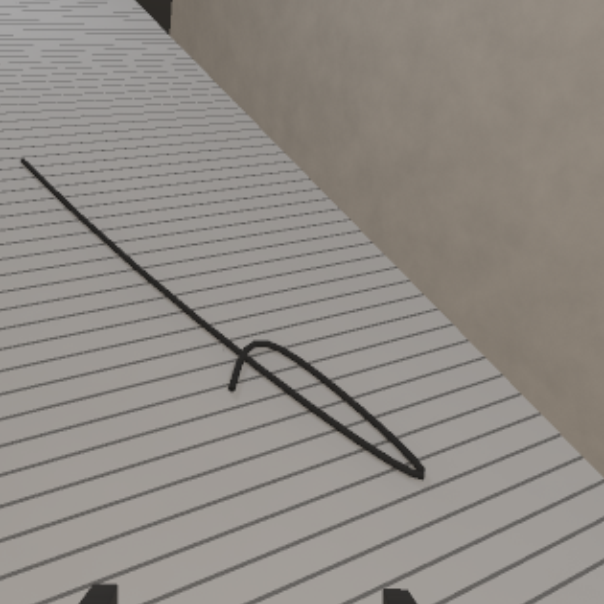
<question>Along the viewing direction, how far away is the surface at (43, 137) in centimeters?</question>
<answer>about 53.0cm</answer>
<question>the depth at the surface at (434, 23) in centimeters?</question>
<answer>about 85.5cm</answer>
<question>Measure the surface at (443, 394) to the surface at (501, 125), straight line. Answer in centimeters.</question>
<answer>about 51.1cm</answer>
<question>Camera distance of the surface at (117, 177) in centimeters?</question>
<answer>about 50.5cm</answer>
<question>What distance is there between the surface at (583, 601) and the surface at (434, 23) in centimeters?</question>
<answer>about 74.5cm</answer>
